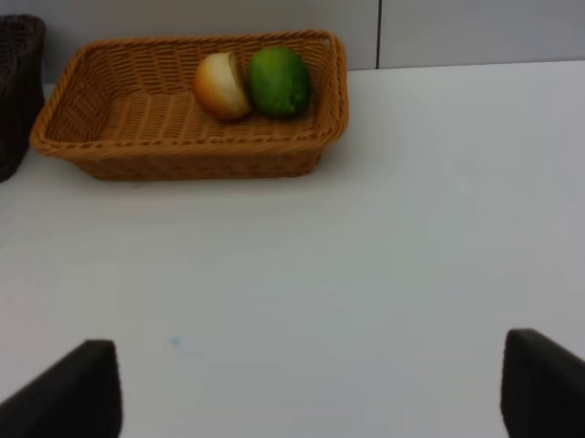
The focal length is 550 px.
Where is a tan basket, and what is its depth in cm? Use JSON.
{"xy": [92, 128], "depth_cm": 55.6}
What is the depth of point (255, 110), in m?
0.567
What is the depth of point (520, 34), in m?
0.593
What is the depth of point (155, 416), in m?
0.363
